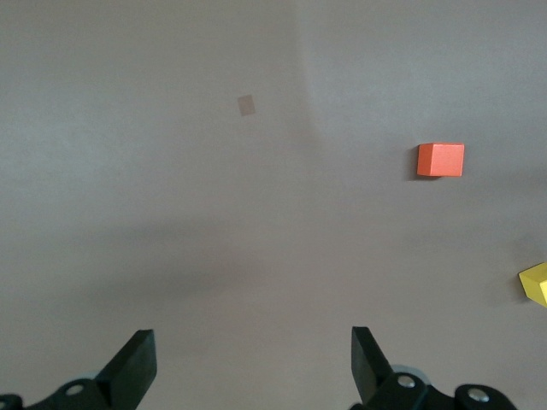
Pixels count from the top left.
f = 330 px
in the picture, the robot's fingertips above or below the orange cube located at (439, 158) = below
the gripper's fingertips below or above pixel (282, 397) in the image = above
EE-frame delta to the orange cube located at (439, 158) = right 0.26 meters, up 0.11 meters, forward 0.34 meters
